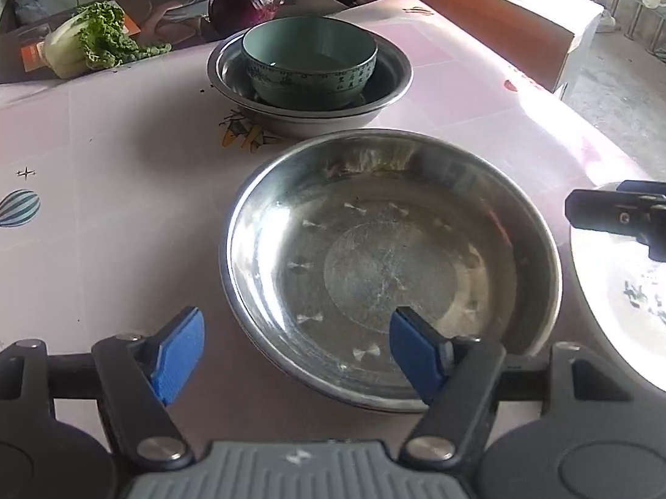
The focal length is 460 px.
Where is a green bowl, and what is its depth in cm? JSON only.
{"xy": [284, 72], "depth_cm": 32.9}
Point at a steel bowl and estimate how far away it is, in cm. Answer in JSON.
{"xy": [358, 224], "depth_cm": 29.3}
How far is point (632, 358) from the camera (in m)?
0.197
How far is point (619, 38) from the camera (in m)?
1.807
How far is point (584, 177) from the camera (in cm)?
34.5
